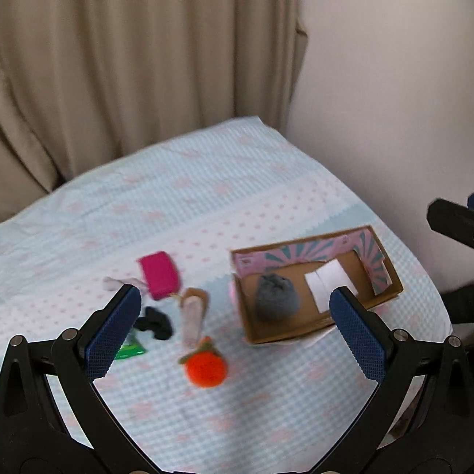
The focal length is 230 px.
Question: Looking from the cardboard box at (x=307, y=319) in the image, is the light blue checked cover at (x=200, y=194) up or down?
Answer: Up.

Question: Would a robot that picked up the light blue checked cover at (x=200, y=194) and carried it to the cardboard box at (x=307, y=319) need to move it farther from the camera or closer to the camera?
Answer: Closer.

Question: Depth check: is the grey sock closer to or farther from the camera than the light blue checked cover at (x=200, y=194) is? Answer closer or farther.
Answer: Closer.

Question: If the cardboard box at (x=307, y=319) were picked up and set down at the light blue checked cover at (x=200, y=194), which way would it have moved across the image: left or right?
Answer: Left.

